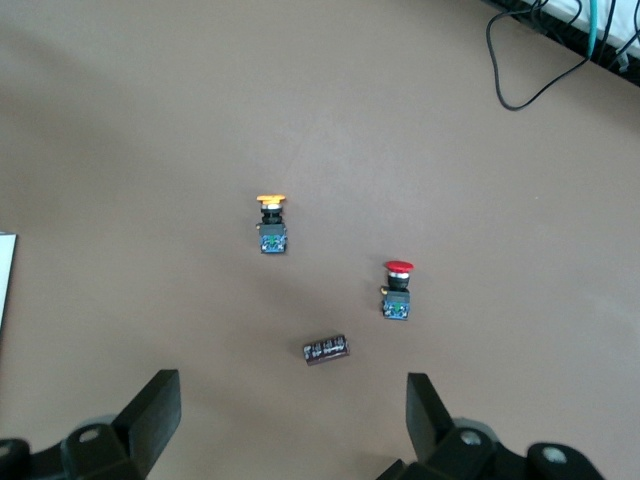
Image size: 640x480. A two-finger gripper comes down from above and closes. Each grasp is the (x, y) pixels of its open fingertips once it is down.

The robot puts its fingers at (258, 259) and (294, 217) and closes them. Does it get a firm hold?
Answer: Yes

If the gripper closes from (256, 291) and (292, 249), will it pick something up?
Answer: No

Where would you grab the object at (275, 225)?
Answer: [[252, 225], [292, 223]]

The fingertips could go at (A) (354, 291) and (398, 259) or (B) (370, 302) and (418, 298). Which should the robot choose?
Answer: B

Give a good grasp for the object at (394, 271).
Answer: [[373, 287], [415, 292]]

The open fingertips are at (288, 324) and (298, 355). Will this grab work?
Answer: No

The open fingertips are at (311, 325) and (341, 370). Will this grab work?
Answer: Yes

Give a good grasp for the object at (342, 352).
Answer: [[321, 332], [331, 363]]

